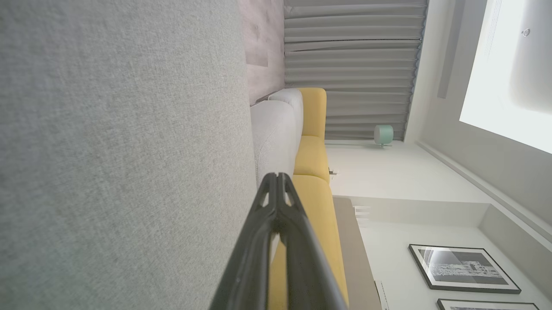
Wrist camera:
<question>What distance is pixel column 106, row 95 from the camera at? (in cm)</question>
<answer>Seen from the camera, pixel column 106, row 95 lies at a depth of 11.3 cm.</answer>
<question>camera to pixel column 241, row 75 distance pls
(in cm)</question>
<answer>The range from the camera to pixel column 241, row 75 is 34.2 cm.</answer>
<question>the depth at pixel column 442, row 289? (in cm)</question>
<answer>In this image, the depth of pixel column 442, row 289 is roughly 137.6 cm.</answer>
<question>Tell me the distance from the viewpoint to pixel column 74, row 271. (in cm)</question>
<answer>Pixel column 74, row 271 lies at roughly 10.1 cm from the camera.</answer>
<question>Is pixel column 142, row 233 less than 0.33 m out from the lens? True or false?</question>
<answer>true</answer>
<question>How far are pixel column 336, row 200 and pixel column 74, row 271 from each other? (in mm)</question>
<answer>A straight line from pixel column 336, row 200 to pixel column 74, row 271 would be 2034 mm long.</answer>
